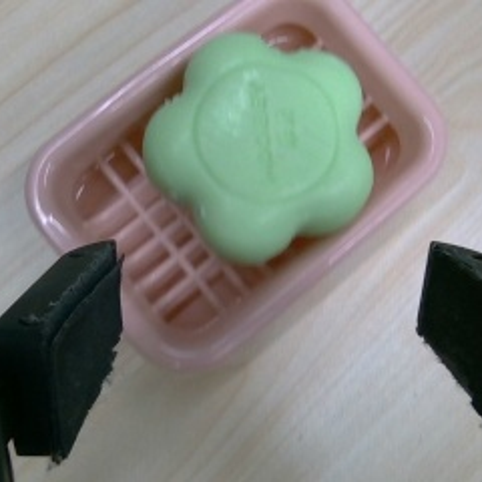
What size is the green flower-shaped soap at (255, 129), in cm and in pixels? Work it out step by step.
True size ≈ 6.6 cm
Edges: (192, 57), (341, 228)
Apparent size = sqrt((341 - 192)^2 + (228 - 57)^2) = 227 px
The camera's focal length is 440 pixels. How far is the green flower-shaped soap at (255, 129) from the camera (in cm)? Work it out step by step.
Depth = focal length * true size / apparent size = 440 * 6.6 / 227 = 12.8 cm
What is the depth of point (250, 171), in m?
0.12
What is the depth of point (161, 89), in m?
0.14
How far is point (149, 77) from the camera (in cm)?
13.8
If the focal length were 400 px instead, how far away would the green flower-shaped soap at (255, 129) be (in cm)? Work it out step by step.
Depth = focal length * true size / apparent size = 400 * 6.6 / 227 = 11.6 cm
